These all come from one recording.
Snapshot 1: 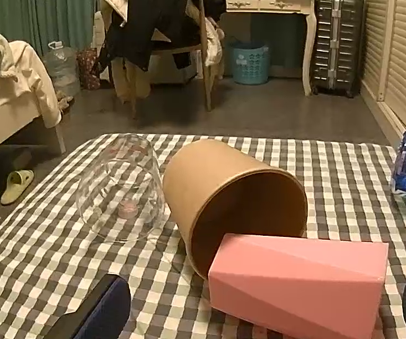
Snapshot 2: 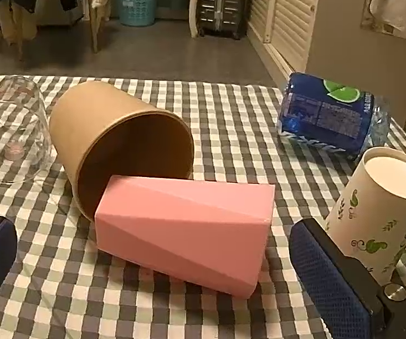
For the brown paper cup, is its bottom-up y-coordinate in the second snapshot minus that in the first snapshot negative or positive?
positive
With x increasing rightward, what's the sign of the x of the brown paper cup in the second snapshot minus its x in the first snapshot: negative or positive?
negative
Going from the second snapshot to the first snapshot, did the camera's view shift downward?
no
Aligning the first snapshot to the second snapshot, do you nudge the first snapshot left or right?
left
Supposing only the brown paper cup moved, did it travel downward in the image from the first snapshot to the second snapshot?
no
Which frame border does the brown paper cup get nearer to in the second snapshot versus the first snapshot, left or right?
left
